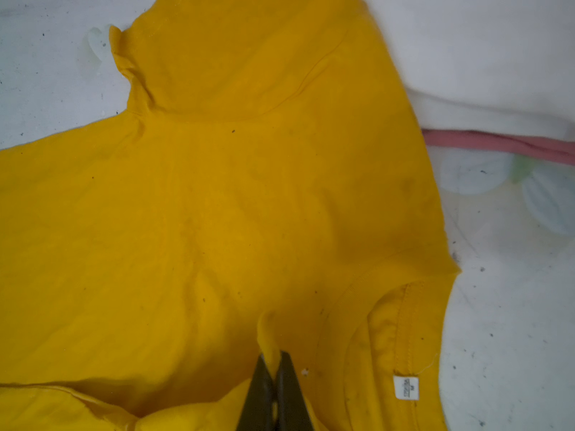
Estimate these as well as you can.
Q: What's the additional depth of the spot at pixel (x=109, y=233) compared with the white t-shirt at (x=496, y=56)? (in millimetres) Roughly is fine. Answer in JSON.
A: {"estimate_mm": 76}
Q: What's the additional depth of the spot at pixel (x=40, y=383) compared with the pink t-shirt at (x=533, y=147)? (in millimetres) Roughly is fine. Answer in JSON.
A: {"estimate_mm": 53}
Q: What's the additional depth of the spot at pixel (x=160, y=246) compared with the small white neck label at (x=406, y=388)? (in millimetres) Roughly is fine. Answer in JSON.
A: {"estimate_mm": 39}
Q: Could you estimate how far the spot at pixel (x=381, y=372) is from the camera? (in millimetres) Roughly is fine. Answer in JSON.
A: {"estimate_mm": 167}
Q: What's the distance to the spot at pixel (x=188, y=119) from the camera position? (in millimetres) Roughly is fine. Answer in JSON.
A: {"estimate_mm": 206}
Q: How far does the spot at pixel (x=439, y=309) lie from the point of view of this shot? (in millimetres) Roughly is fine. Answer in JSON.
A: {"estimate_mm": 165}
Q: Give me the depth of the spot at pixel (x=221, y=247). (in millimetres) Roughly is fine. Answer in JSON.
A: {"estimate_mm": 193}
